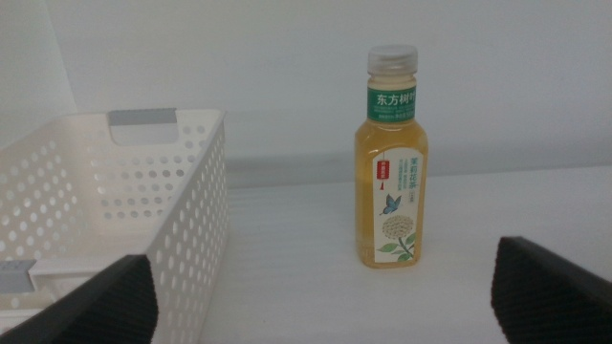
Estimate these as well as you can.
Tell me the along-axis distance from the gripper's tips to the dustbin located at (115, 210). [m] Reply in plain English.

Along where the gripper points, the separation between its tips and the dustbin located at (115, 210) is 0.344 metres.

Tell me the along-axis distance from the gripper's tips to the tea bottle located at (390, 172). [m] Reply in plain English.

Along where the gripper points, the separation between its tips and the tea bottle located at (390, 172) is 0.243 metres.

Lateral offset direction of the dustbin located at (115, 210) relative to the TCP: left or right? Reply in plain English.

In the photo, the dustbin located at (115, 210) is found to the left of the gripper.

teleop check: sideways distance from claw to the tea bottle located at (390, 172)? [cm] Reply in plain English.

Taken left-right from the claw, the tea bottle located at (390, 172) is located 6.8 centimetres right.

